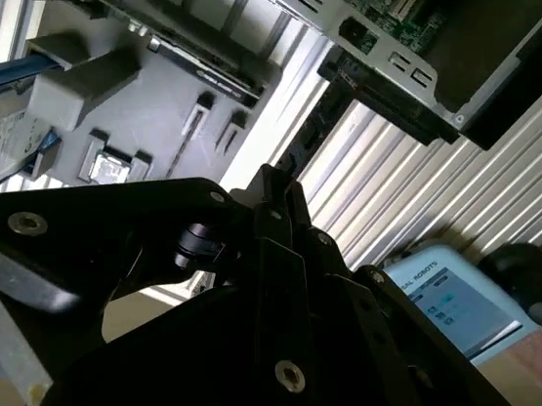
Distance to pixel (350, 147) exceeds distance to pixel (147, 19) by how much? (in centimetres) Answer in a sentence.
Measured from the camera, pixel (350, 147) sits behind pixel (147, 19) by 10.3 cm.
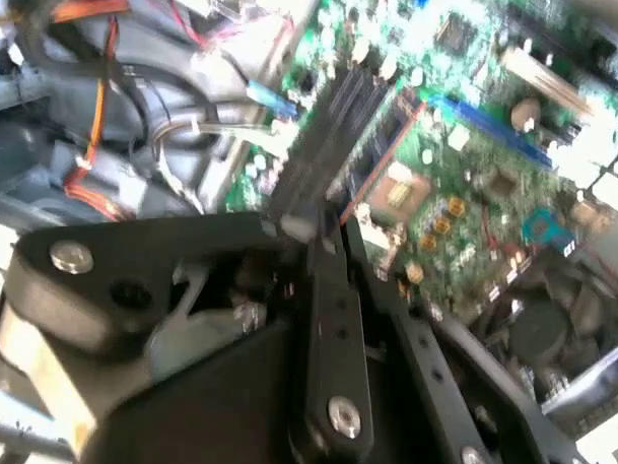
Distance to pixel (328, 69) exceeds distance to pixel (139, 223) by how much? (in centimetres) Answer in a sentence.
Measured from the camera, pixel (328, 69) sits behind pixel (139, 223) by 18.5 cm.
